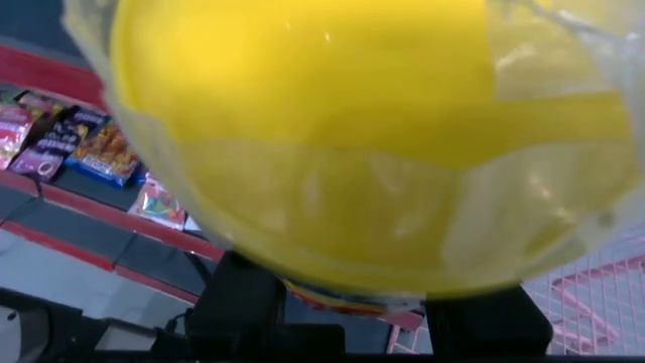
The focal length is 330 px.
Q: How far from the camera would you say the point at <29, 269> is (centimetres)? Just the number.
A: 111.7
Q: How much farther than the point at <32, 125> is the point at <90, 231> from the camera (centimetres)? Just the number.
A: 31.7
Q: the point at <89, 165> further from lens than the point at <33, 317>
A: Yes.
